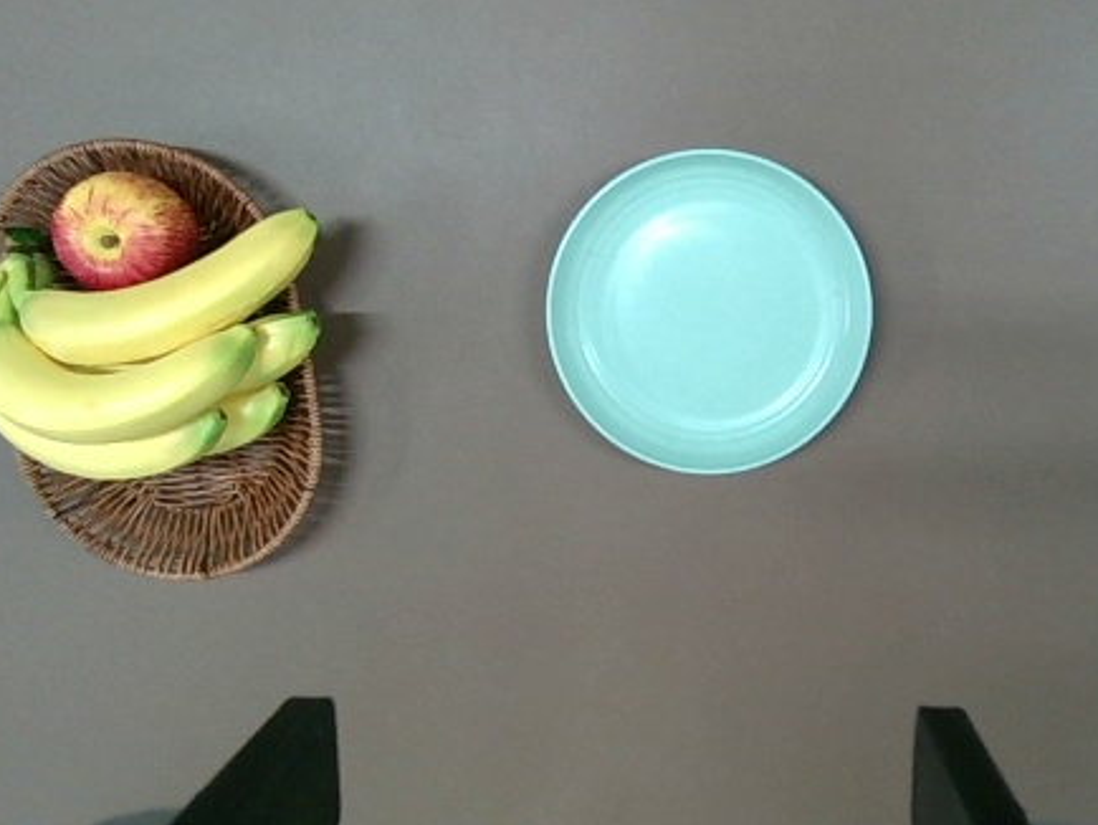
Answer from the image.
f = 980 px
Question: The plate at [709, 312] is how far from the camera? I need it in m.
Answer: Around 0.613m.

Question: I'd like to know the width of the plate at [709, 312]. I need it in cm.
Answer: roughly 20.1cm

